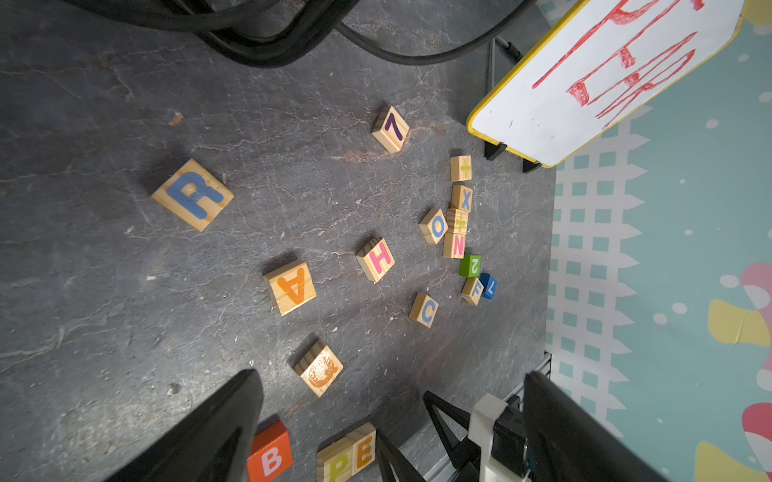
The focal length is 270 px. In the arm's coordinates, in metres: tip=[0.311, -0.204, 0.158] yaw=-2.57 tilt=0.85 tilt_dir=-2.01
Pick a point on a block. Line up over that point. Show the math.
Block: at (290, 286)
Going straight down, the gripper lands at: (253, 299)
Gap right in the picture ≈ 0.022 m
Gap up in the picture ≈ 0.008 m
Picture right, in the arm's axes = (cos(yaw), sin(yaw)) = (cos(-2.57), sin(-2.57)) = (-0.841, -0.541)
Picture up, in the arm's axes = (-sin(yaw), cos(yaw)) = (0.541, -0.841)
Move = gap right × picture right + gap up × picture up = 0.022 × (-0.841, -0.541) + 0.008 × (0.541, -0.841) = (-0.014, -0.019) m
Target = tip + move = (0.311, -0.204) + (-0.014, -0.019) = (0.297, -0.223) m
Length of the move = √((-0.014)² + (-0.019)²) = 0.024 m
Lined up already (within 0.02 m)? 0.024 ≥ 0.02, so no
